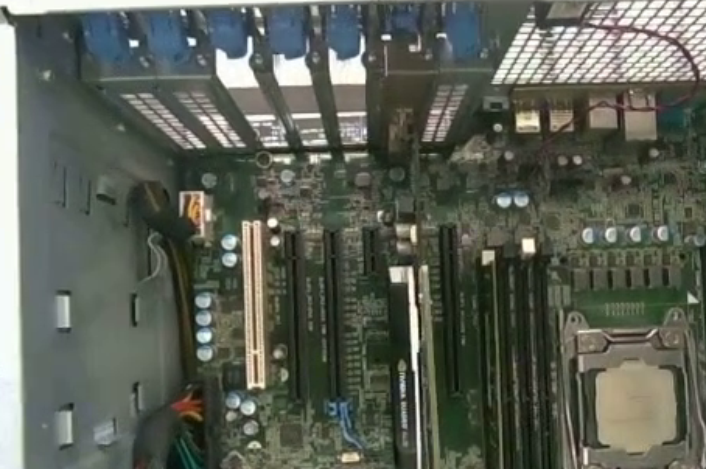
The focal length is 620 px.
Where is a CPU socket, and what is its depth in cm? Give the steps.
Position in the image: (632, 410)
Opposite edges: (564, 408), (700, 402)
Size in the image = √((700 − 564)² + (408 − 402)²) = 136 px
Actual size ≈ 7.5 cm
Distance = focal length × actual size ÷ size in the image = 620 × 7.5 ÷ 136 = 34.2 cm
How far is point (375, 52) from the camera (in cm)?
22.2
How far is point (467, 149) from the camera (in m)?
0.335
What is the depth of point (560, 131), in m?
0.326
